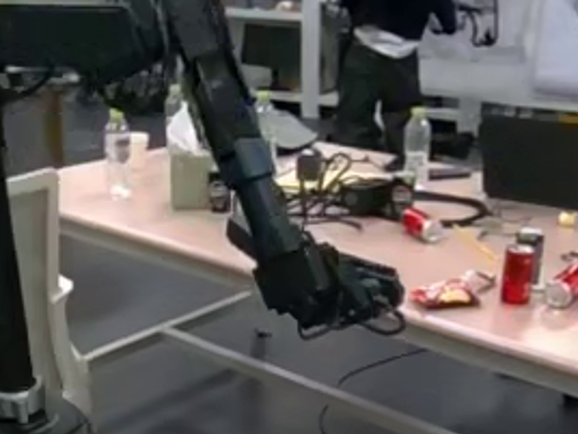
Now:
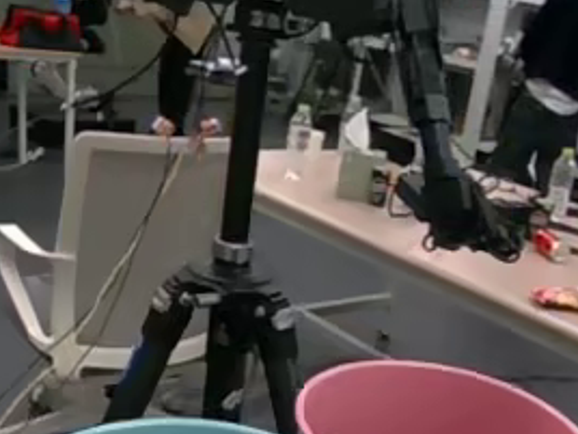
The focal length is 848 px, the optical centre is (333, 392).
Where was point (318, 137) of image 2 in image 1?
[140, 140]
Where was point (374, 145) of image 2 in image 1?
[205, 141]
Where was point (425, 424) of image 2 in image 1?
out of view
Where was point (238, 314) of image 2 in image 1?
out of view
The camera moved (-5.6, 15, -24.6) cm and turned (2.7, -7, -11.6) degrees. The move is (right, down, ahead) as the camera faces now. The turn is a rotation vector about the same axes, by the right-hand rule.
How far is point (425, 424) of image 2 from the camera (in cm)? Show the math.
Match in image 1: out of view, so can't triangulate
Depth ≈ 54.2 cm
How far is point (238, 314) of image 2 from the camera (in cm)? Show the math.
Match in image 1: out of view, so can't triangulate
Depth ≈ 92.6 cm
